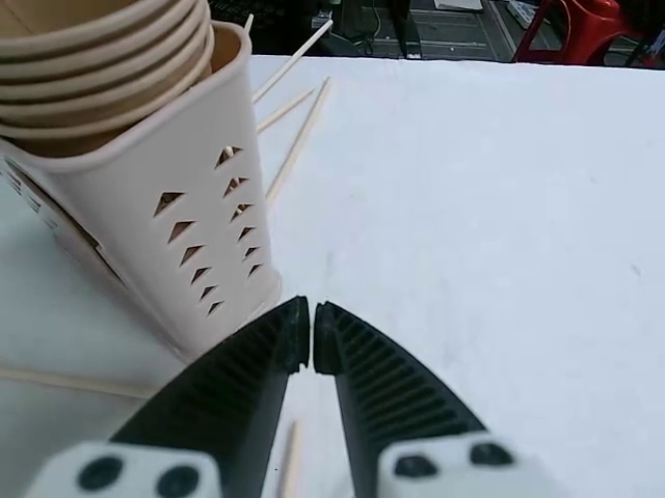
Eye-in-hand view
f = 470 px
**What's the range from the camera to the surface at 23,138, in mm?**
121 mm

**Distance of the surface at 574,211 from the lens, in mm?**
331 mm

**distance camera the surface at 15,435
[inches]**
9.1 in

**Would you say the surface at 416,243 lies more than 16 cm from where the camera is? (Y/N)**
Y

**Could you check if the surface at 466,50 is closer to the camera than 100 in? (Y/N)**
Y

